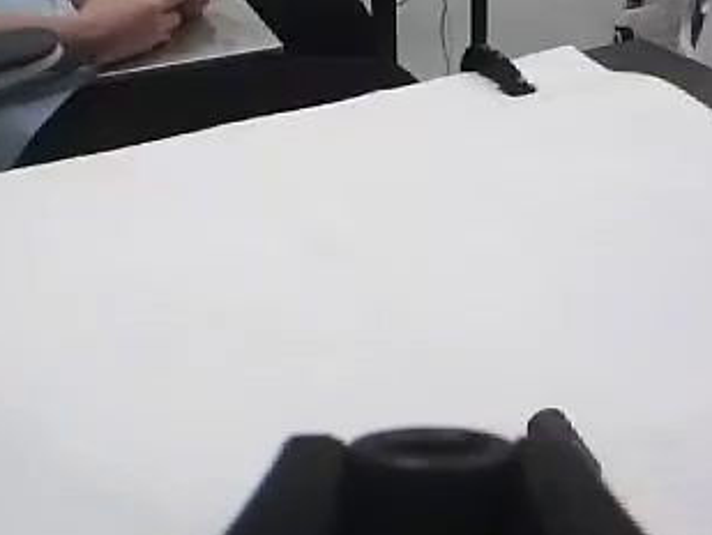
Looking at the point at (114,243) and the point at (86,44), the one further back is the point at (86,44).
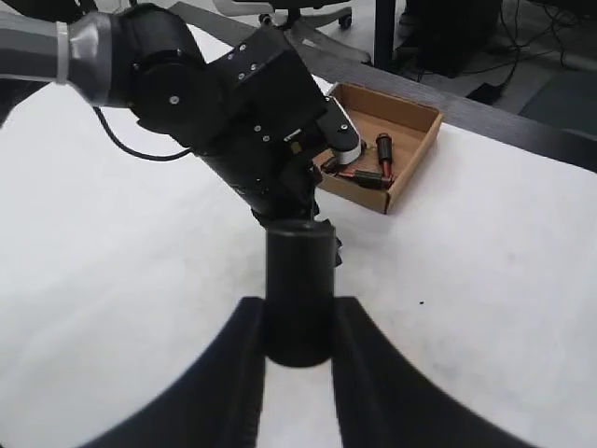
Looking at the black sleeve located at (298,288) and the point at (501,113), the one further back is the point at (501,113).
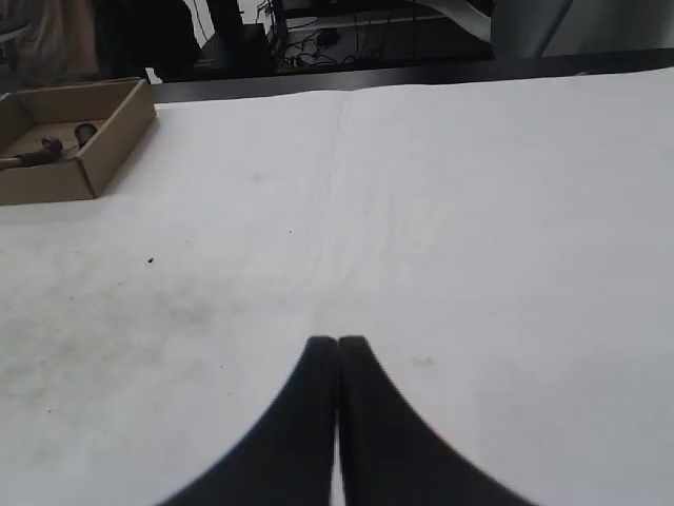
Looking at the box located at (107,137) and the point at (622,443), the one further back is the box located at (107,137).
